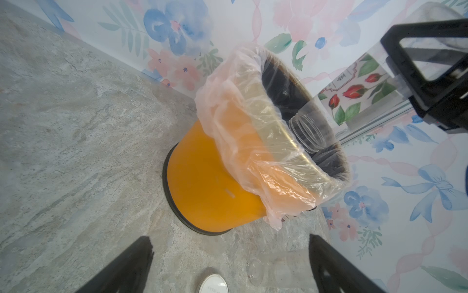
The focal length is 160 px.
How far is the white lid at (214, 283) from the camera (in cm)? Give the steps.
Real size ≈ 4.8 cm
Opposite edges: (201, 283), (226, 283)
Apparent size = 226 - 201 = 25 px
Depth = focal length · real size / apparent size = 160 · 4.8 / 25 = 30.7 cm
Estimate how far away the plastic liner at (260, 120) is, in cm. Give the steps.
Real size ≈ 19.0 cm
Opposite edges: (223, 62), (316, 206)
Apparent size = √((316 - 223)² + (206 - 62)²) = 171 px
Depth = focal length · real size / apparent size = 160 · 19.0 / 171 = 17.8 cm
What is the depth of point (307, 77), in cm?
52.7
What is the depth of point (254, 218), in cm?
28.0
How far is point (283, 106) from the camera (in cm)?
35.7
